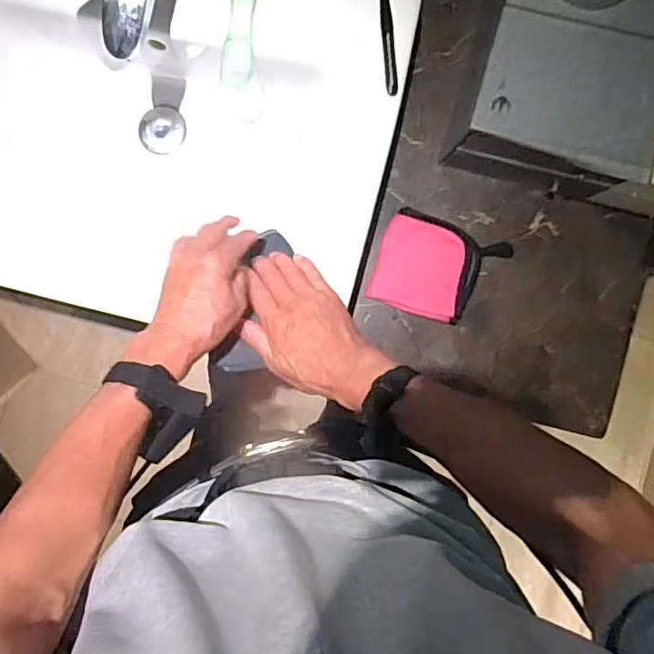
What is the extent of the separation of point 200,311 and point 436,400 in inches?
8.19

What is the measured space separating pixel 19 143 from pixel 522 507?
2.108 feet

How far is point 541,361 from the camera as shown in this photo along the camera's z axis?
0.69m

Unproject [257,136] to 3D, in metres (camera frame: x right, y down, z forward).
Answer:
(-0.089, -0.232, 0.690)

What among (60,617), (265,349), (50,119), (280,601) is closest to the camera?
(280,601)

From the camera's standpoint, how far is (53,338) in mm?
1269

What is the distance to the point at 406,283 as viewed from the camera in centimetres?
67.6

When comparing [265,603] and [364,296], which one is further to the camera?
[364,296]

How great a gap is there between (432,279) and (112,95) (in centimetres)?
44.3

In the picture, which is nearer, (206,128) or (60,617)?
(60,617)

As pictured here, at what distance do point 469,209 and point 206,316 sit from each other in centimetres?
35.0

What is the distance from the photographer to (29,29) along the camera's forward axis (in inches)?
24.30

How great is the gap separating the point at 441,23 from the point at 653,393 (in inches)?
39.04

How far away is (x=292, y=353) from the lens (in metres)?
0.54

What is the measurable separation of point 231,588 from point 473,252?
486 millimetres

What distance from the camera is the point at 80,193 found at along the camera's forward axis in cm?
67.9

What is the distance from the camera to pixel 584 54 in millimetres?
557

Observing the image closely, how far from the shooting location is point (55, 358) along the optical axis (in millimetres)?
1282

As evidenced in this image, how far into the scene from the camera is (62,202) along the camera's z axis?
67.0 cm

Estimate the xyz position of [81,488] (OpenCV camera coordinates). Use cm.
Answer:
(-17.3, 11.2, 38.5)

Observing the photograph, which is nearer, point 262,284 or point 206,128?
point 262,284

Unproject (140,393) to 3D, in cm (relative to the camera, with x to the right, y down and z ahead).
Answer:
(-14.9, 5.1, 43.8)

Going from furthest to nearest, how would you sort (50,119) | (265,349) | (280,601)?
1. (50,119)
2. (265,349)
3. (280,601)
